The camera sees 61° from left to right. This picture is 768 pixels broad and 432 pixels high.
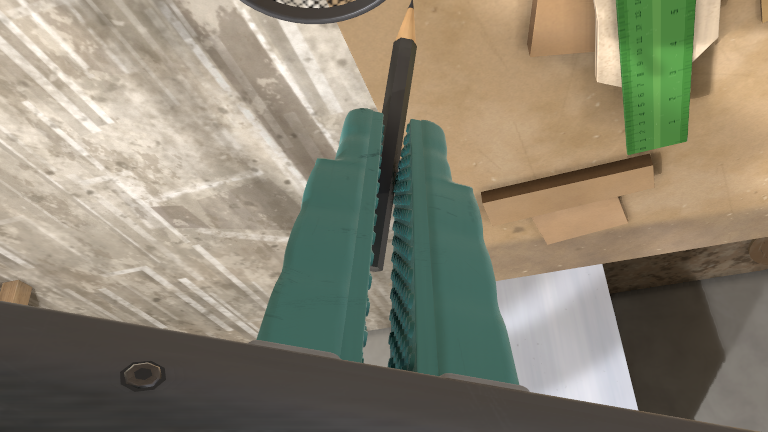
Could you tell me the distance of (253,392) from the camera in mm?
72

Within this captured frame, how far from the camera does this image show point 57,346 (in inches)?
2.85

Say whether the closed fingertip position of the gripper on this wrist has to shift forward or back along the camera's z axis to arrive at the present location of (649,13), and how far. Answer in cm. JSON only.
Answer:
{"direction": "forward", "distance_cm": 15.0}

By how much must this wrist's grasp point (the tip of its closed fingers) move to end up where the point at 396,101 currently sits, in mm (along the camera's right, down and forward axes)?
(2, -17, 6)

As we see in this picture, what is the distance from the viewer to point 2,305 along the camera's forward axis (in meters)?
0.08

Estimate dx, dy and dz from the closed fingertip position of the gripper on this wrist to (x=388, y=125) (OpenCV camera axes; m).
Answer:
(0.000, -0.008, 0.004)

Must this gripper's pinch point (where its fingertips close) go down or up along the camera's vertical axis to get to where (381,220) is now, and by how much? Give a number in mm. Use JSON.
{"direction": "down", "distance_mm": 22}

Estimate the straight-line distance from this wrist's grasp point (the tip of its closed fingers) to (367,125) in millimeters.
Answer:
23

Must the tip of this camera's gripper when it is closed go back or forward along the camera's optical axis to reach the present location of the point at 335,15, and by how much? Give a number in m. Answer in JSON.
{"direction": "forward", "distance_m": 0.061}

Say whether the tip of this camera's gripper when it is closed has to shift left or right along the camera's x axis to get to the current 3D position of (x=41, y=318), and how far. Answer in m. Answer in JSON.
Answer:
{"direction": "left", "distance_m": 0.042}

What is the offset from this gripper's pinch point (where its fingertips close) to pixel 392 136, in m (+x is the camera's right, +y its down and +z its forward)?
(0.001, -0.005, 0.003)

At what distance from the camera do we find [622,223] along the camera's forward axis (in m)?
0.61

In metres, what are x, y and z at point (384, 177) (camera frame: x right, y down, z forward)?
(0.000, -0.012, 0.206)

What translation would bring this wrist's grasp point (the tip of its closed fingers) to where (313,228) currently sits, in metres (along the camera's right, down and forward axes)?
(-0.016, 0.024, -0.079)

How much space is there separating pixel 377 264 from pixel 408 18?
8.8 cm

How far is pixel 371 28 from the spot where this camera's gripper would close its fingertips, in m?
0.21

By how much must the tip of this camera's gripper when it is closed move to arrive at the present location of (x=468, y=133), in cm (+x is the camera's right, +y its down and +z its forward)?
(6.2, -4.2, 28.5)

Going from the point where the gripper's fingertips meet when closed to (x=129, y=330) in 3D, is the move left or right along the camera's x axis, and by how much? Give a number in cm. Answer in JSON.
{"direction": "left", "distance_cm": 3.2}
